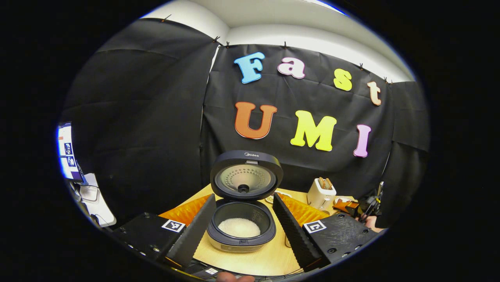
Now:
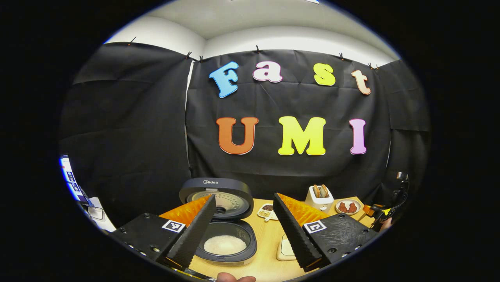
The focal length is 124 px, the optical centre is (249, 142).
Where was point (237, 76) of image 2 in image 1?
[262, 66]
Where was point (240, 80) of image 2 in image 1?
[264, 70]
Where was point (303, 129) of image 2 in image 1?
[316, 125]
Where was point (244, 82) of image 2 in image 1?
[268, 73]
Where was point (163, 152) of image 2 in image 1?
[176, 129]
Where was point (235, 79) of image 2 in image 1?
[260, 68]
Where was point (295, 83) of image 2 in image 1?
[315, 82]
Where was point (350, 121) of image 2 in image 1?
[358, 126]
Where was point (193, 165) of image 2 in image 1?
[203, 144]
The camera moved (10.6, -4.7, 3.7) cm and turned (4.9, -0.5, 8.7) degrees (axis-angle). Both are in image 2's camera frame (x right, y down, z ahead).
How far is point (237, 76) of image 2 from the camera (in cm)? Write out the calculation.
Same point in image 1: (262, 66)
Lens distortion: too large to triangulate
Estimated depth ≈ 83.3 cm
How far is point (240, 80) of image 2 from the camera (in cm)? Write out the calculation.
Same point in image 1: (264, 70)
Lens distortion: too large to triangulate
Estimated depth ≈ 83.3 cm
